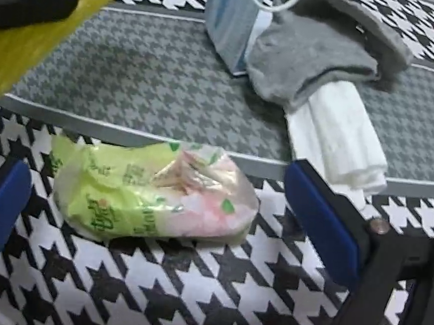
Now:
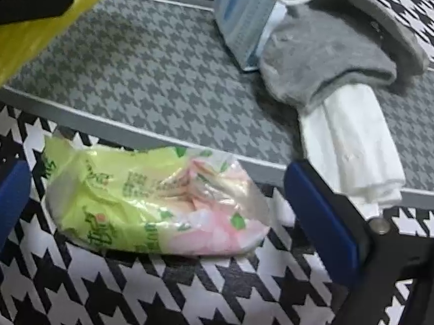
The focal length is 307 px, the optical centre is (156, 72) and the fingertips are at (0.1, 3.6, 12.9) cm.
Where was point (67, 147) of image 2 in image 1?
[71, 144]
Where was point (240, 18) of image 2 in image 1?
[228, 26]
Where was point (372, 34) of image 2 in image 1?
[355, 35]
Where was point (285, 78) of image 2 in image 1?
[272, 79]
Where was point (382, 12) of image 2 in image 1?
[363, 14]
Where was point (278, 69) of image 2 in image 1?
[264, 71]
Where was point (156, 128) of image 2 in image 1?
[153, 129]
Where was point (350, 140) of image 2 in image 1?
[333, 131]
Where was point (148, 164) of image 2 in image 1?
[145, 158]
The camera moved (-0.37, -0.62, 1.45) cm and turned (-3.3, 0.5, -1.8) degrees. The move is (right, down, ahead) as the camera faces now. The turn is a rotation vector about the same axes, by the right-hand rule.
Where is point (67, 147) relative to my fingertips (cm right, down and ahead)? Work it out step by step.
Same point in image 1: (71, 144)
Lens distortion: small
With the camera's turn undone = (71, 144) rotated by (3.3, -0.5, 1.8) degrees = (67, 123)
Parallax in y = 123 - 147 = -24 px
Pixels from centre = 123 - 72 = 51 px
Depth = (focal length * move down - pixels from centre * move ahead) / parallax = (307 * (-0.62) - 51 * 1.45) / (-24) = (-190.34 - 73.95) / (-24) = -264.29 / (-24) = 11.0 cm
Right of the camera ~ -3.4 cm
Down from the camera ~ 2.8 cm
Offset = (right, down, depth) - fingertips = (-3.4, 2.8, 11.0) - (0.1, 3.6, 12.9) = (-3.5, -0.8, -1.9) cm
Between the fingers? maybe
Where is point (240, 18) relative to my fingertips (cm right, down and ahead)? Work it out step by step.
Same point in image 1: (228, 26)
Lens distortion: too large to triangulate
Depth by eye ~ 16.3 cm
Right of the camera ~ 4.6 cm
Down from the camera ~ -3.0 cm
Offset = (right, down, depth) - fingertips = (4.6, -3.0, 16.3) - (0.1, 3.6, 12.9) = (4.5, -6.6, 3.4) cm
Between the fingers? no
